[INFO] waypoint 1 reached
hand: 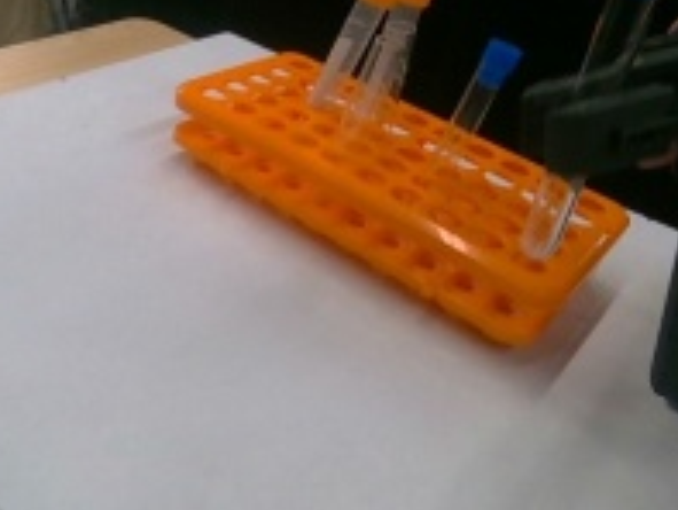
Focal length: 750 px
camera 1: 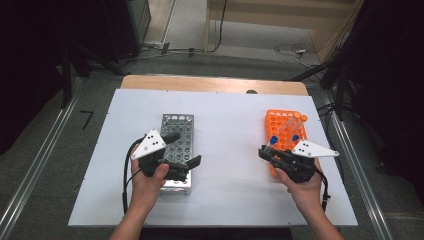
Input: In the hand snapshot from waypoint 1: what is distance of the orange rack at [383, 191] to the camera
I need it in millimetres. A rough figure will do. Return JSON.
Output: {"value_mm": 390}
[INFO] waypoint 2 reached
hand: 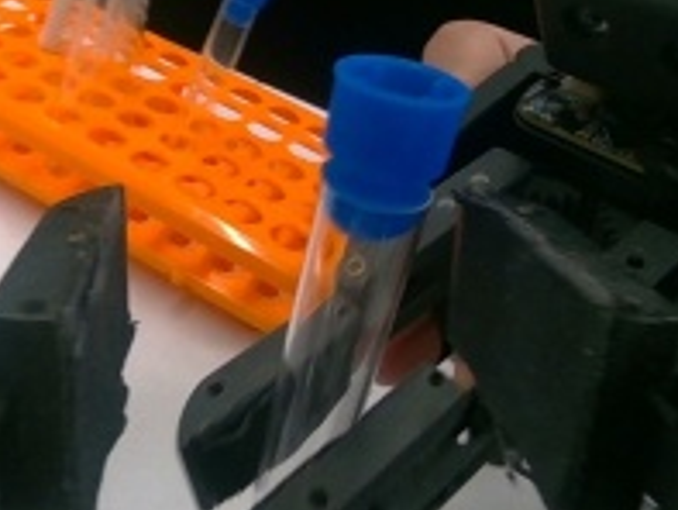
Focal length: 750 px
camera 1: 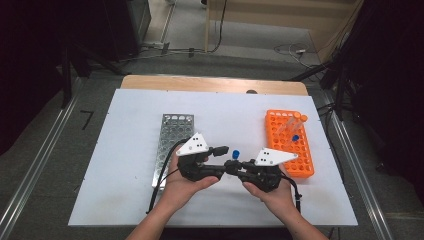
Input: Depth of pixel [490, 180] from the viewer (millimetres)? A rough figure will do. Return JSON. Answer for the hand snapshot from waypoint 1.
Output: {"value_mm": 429}
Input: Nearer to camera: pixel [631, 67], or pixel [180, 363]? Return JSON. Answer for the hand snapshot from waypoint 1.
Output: {"value": "pixel [631, 67]"}
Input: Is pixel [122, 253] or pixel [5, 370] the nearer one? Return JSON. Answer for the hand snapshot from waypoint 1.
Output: {"value": "pixel [5, 370]"}
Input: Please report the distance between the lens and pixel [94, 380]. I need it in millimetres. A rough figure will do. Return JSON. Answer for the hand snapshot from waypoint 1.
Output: {"value_mm": 297}
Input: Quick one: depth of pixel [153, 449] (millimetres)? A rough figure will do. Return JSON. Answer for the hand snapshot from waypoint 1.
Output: {"value_mm": 279}
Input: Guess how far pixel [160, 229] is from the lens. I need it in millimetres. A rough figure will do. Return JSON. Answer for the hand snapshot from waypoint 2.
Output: {"value_mm": 311}
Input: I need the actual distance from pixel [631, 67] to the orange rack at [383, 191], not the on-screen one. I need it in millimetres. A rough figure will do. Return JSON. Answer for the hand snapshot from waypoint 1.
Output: {"value_mm": 152}
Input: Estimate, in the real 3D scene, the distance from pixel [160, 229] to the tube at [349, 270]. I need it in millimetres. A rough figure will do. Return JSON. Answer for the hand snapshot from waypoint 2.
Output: {"value_mm": 228}
